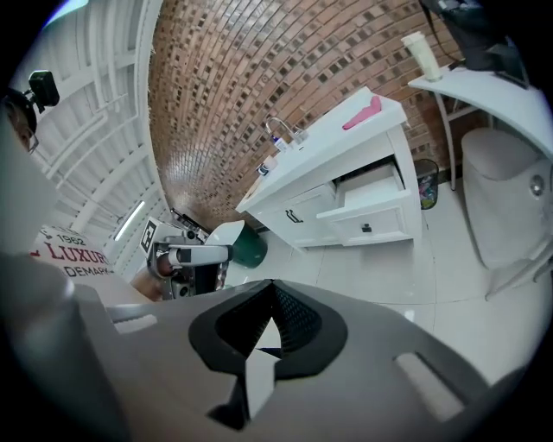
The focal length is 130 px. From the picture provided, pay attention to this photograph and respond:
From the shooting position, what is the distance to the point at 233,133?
1.04m

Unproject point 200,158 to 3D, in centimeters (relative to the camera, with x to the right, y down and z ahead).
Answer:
(-98.6, -78.4, 148.6)

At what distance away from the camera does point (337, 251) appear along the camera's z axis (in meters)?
1.00

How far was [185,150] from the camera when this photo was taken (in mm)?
1457

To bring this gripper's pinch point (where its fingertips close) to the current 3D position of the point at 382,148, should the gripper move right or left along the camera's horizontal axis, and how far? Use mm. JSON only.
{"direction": "right", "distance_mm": 357}

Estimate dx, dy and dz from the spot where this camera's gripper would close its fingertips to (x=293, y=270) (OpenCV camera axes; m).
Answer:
(0.181, 0.478, 1.147)

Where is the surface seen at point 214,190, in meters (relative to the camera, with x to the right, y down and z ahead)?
(-1.008, -0.456, 2.004)

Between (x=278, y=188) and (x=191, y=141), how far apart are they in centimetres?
145.3

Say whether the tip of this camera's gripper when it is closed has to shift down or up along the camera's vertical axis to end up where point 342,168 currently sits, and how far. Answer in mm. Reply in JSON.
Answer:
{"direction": "up", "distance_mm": 244}

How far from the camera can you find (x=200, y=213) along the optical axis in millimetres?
3384

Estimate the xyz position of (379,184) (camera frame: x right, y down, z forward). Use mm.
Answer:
(431, -141, 450)

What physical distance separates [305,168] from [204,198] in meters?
2.48

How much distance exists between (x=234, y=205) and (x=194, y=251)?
207.9cm

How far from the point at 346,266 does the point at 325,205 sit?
1.787ft

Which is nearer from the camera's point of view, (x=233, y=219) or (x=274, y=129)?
(x=274, y=129)

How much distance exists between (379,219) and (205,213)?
356.3cm

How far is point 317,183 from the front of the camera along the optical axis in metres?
0.56

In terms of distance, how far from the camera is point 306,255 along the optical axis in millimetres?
1241

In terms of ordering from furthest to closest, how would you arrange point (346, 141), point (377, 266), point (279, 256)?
1. point (279, 256)
2. point (377, 266)
3. point (346, 141)

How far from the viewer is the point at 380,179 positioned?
45.8 cm

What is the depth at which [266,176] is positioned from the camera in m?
1.11

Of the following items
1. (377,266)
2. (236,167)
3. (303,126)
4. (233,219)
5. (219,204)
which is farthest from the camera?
(233,219)

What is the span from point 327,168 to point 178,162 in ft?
7.62

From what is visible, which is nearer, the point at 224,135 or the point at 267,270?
the point at 224,135

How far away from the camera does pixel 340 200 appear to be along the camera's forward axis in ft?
1.89

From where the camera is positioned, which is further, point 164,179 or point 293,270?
point 164,179

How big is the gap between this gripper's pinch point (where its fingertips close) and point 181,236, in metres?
0.20
